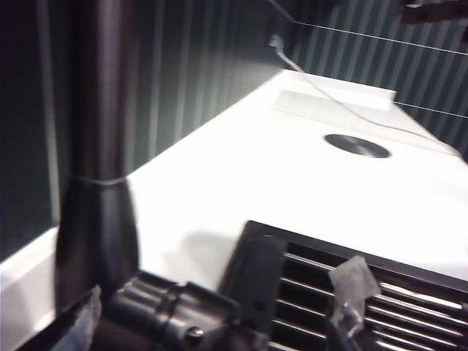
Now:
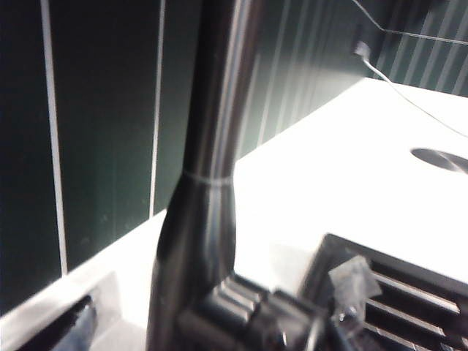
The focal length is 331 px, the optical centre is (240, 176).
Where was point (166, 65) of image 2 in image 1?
[56, 63]
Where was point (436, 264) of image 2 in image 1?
[344, 237]
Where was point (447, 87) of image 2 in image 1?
[355, 77]
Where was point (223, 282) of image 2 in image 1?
[128, 281]
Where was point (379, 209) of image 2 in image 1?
[295, 193]
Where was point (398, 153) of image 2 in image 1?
[312, 139]
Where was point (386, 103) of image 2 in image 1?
[302, 93]
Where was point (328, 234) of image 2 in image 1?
[249, 221]
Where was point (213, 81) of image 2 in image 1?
[90, 81]
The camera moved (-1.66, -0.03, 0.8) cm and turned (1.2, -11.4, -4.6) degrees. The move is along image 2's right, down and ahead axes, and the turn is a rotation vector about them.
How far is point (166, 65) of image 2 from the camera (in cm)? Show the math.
In image 1: (56, 63)
Lens distortion: small
Corrected for the turn = (56, 63) rotated by (-1.2, 11.4, 4.6) degrees = (144, 69)
Disparity in x = 144 - 166 = -22 px
Pixels from centre = 144 - 240 = -96 px
Depth = (focal length · move right - pixels from centre · move ahead) / disparity = (331 · (-1.66) - (-96) · 0.8) / (-22) = (-549.46 - (-76.8)) / (-22) = -472.66 / (-22) = 21.5 cm
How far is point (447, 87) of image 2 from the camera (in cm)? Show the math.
In image 1: (355, 77)
Lens distortion: small
Corrected for the turn = (355, 77) rotated by (-1.2, 11.4, 4.6) degrees = (443, 88)
Disparity in x = 443 - 447 = -4 px, too small to triangulate
Depth ≈ 162.9 cm
